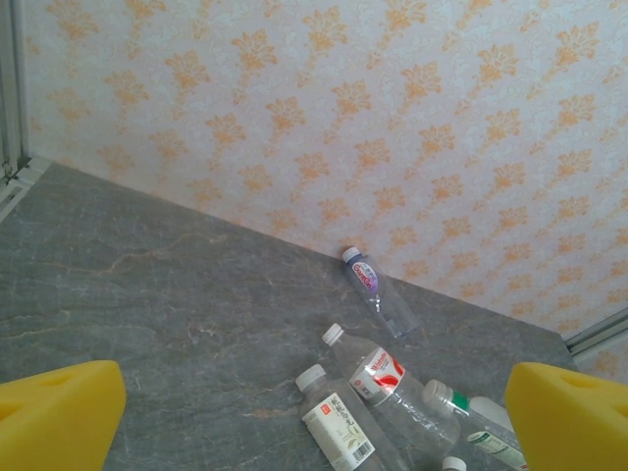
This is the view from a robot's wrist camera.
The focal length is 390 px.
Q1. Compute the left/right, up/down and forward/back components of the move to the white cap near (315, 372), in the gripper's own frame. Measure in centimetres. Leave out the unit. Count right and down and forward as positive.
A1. 0.2, 30.9, 30.8

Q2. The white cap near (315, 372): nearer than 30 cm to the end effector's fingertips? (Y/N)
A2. N

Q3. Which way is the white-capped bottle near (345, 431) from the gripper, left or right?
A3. right

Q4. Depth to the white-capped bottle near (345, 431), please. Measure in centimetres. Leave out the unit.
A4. 46.4

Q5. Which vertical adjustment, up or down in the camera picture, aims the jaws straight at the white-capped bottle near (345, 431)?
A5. down

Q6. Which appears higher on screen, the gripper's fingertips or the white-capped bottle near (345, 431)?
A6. the gripper's fingertips

